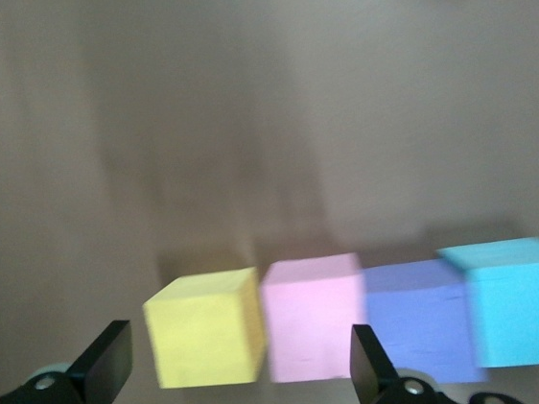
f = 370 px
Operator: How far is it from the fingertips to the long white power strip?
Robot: long white power strip not found
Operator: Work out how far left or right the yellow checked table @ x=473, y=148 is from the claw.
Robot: not visible
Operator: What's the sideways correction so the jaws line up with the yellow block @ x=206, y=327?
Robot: 2.6 cm to the left
